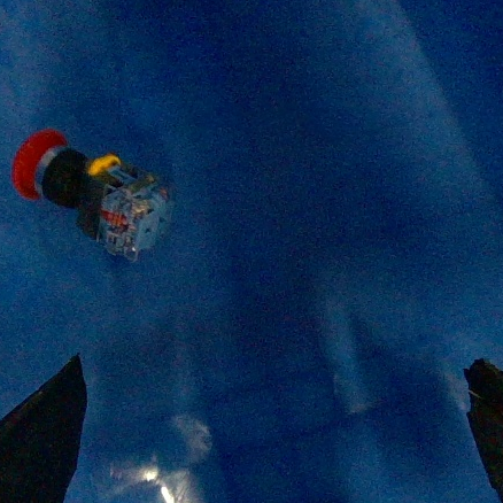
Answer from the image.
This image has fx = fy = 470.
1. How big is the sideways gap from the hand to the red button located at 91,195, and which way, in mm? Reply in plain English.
The lateral offset of the red button located at 91,195 from the gripper fingertips is 67 mm to the left.
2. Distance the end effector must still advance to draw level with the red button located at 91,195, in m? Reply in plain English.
The gripper's remaining advance to be level with the red button located at 91,195 is 0.110 m.
